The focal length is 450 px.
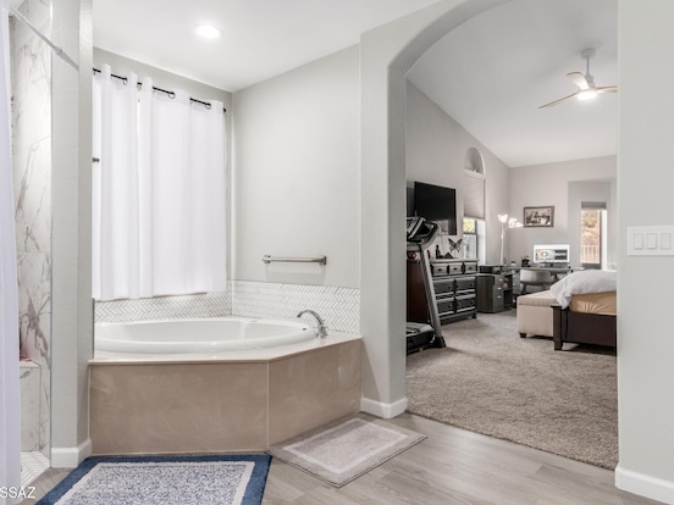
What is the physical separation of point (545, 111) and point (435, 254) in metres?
2.59

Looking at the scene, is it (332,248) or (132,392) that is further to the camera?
(332,248)

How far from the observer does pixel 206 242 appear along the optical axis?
368 cm

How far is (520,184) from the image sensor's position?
929cm

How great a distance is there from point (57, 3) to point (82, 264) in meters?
1.27

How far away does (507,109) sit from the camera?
6.53 metres

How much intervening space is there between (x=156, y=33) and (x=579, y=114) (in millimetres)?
6023

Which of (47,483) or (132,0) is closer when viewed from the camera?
(47,483)

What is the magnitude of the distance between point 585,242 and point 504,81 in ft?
15.8

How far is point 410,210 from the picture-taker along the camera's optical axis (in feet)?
19.1

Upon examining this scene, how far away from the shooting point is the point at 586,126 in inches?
281

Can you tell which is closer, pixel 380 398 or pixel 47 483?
pixel 47 483

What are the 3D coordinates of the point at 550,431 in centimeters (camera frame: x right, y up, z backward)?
(122, -103, -262)

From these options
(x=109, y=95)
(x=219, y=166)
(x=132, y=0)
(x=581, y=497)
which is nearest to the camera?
(x=581, y=497)

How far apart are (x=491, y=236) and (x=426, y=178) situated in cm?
288

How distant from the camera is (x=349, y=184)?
10.5 feet

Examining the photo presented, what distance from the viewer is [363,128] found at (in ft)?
9.66

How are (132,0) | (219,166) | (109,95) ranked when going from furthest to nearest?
(219,166) → (109,95) → (132,0)

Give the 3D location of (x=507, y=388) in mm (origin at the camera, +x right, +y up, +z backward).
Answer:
(1290, -1034, -3454)

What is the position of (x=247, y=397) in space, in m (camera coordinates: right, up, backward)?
(-0.46, -0.75, -2.30)

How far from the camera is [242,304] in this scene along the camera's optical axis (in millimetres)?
3948

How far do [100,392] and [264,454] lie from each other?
2.90ft

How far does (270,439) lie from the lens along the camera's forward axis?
7.66ft
